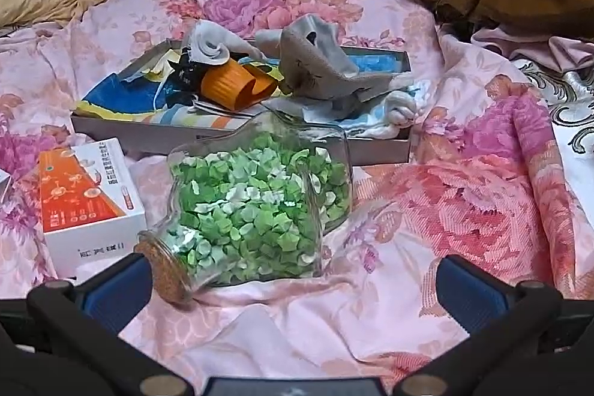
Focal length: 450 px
In this wrist-camera shot, is the socks to the right or the left of the tray at (138,135)?
(A) right
(B) left
(A) right

If the robot picked up the tray at (138,135), which horizontal direction would it need to carry it to reach the jar?
(A) right
(B) left
(A) right

Is the jar less than 10 inches in width?
(A) No
(B) Yes
(B) Yes

In the image, is the jar down or up with respect to the tray at (138,135)?
(A) down
(B) up
(A) down

To reach the socks in this image, which way should the jar go vertically?
(A) up
(B) down
(A) up

